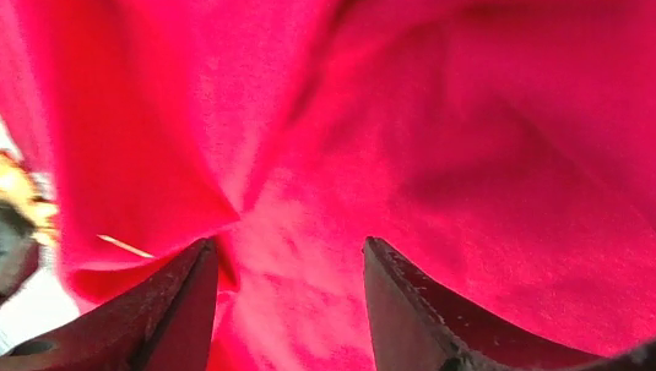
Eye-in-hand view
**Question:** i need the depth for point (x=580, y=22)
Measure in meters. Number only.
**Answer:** 0.110

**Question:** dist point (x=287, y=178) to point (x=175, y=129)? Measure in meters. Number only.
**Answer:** 0.050

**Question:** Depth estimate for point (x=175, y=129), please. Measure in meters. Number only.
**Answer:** 0.199

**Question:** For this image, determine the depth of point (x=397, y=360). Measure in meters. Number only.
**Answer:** 0.101

